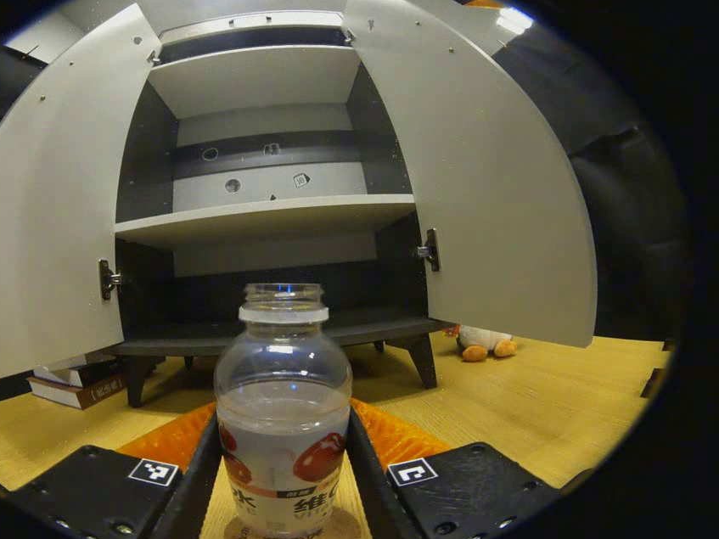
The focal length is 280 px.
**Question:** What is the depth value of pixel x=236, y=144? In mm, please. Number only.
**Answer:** 539

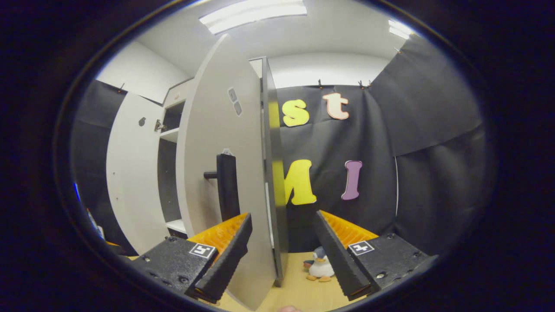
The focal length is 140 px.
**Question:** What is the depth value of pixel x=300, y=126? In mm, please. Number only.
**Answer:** 938

